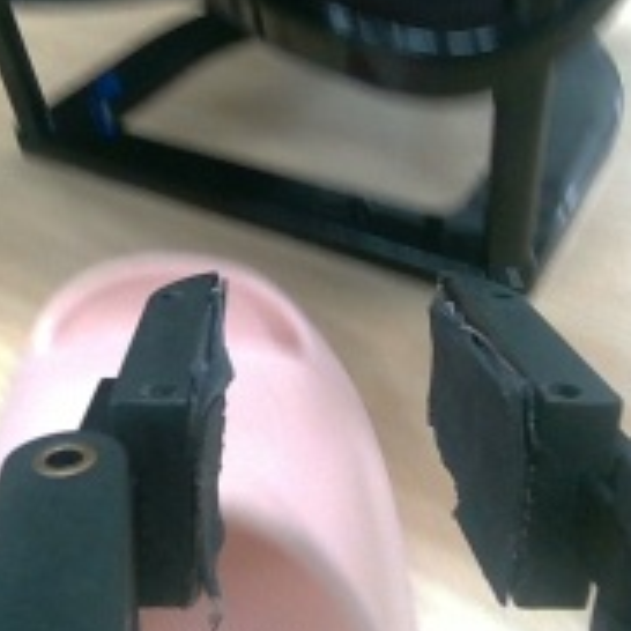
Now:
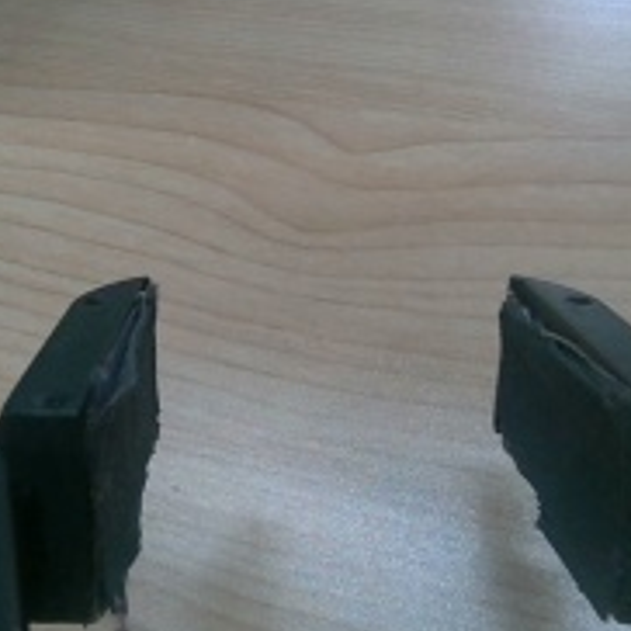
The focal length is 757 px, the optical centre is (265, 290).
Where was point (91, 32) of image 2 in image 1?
hidden
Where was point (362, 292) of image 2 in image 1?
out of view
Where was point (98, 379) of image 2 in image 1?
on the gripper
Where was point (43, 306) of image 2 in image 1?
out of view
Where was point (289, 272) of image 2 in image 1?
out of view
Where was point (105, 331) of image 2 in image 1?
on the gripper
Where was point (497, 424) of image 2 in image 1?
on the gripper
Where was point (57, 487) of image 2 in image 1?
on the gripper
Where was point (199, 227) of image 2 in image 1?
out of view
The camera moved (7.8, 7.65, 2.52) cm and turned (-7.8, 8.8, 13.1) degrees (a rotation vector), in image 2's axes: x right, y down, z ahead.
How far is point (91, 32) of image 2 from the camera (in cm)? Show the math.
In image 1: hidden, so can't triangulate
Depth: about 22.1 cm
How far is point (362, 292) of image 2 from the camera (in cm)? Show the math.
In image 1: out of view, so can't triangulate
Depth: about 15.2 cm
